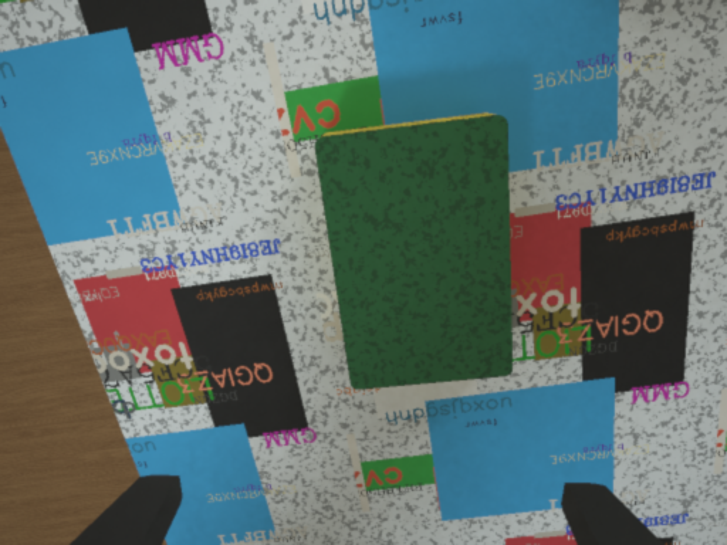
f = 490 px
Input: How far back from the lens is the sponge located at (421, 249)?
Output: ~7.3 inches.
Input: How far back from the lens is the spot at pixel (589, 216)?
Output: ~8.0 inches.
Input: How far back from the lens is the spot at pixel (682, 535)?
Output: ~10.3 inches.
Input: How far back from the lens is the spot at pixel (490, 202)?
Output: ~7.0 inches.
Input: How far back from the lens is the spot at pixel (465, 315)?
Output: ~7.6 inches.
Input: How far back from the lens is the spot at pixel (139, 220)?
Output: ~8.2 inches.
